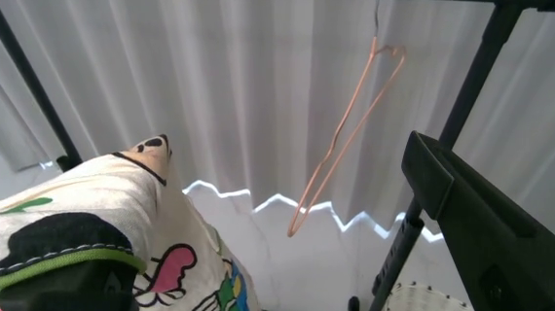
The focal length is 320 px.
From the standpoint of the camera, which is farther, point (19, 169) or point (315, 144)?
point (19, 169)

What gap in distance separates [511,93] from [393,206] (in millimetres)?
599

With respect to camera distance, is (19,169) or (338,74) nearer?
(338,74)

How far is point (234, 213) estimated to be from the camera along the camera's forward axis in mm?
1491

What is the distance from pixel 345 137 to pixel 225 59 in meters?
0.52

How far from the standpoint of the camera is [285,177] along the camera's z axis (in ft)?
4.67

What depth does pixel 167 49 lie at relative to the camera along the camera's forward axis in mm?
1111

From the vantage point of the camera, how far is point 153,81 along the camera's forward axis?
47.66 inches

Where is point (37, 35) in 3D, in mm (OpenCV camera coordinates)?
(-916, -459, 1141)

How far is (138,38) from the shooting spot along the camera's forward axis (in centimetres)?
109.5

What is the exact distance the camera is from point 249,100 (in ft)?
3.90

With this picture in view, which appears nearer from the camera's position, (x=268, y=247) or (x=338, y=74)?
(x=338, y=74)

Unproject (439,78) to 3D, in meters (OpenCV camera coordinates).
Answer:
(0.499, -0.239, 0.988)

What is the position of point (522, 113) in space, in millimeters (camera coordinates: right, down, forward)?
(805, -140, 1063)

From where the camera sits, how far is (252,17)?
0.97 meters

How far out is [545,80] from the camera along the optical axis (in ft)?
3.23

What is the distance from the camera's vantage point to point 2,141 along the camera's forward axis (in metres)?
1.56

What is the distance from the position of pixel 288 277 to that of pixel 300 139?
55.3cm

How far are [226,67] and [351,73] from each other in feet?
1.42

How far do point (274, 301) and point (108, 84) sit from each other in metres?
1.08

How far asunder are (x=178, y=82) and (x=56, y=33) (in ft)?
1.59
